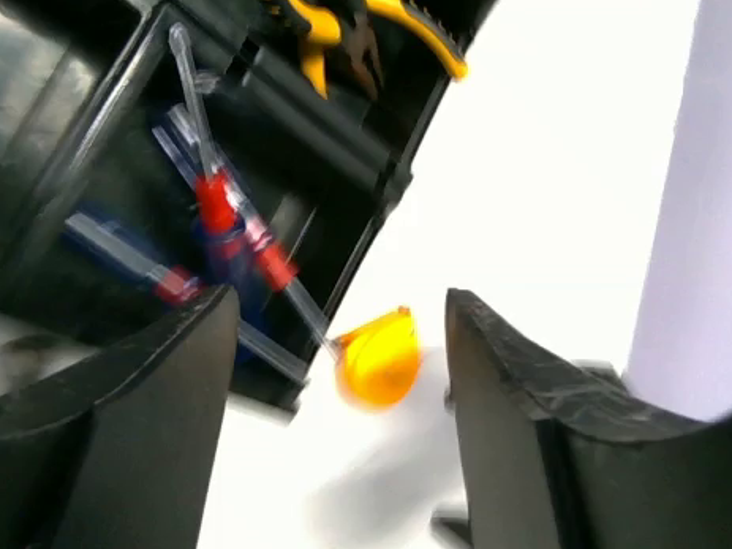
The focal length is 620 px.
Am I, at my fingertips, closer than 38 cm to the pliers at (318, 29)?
Yep

